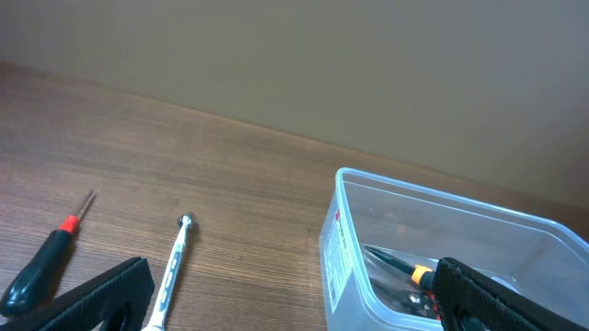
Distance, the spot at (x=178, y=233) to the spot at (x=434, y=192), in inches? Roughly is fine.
12 in
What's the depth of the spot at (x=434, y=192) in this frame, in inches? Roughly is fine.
14 in
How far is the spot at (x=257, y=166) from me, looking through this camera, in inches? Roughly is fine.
19 in
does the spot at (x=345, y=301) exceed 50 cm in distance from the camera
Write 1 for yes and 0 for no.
0
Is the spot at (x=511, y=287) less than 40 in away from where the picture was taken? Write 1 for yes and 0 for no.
1
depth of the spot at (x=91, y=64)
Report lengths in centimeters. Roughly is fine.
55 cm
